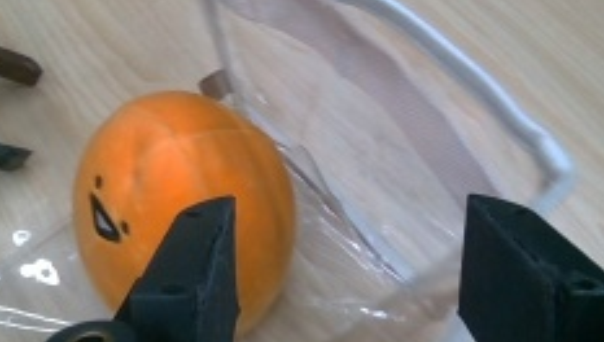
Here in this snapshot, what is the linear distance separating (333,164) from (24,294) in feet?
0.711

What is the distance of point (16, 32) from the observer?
442mm

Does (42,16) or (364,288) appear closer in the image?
(364,288)

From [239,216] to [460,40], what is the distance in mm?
264

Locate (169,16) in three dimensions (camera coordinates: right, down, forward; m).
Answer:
(-0.103, -0.120, 0.447)

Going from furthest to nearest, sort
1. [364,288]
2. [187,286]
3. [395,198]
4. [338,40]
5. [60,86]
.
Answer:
1. [60,86]
2. [395,198]
3. [364,288]
4. [338,40]
5. [187,286]

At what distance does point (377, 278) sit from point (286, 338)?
68 mm

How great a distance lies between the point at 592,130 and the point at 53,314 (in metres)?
0.383

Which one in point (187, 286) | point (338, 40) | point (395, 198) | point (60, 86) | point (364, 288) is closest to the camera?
point (187, 286)

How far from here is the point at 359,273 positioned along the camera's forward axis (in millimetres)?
356

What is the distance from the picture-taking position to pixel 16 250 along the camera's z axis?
36.5 cm

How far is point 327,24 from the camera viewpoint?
23.6 cm

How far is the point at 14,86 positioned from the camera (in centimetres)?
42.0

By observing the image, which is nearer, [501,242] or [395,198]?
[501,242]

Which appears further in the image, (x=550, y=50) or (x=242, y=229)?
(x=550, y=50)

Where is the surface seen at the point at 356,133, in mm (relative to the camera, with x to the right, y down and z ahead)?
(39, -26, 401)

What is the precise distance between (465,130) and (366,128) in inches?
2.72

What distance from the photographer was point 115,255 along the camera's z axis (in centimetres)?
25.5

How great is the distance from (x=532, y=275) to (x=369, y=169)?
12.26 inches

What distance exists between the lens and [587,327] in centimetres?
7.1

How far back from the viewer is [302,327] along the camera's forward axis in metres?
0.342

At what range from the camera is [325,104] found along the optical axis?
1.347ft

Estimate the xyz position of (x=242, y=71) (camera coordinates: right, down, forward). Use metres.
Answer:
(-0.044, -0.074, 0.424)
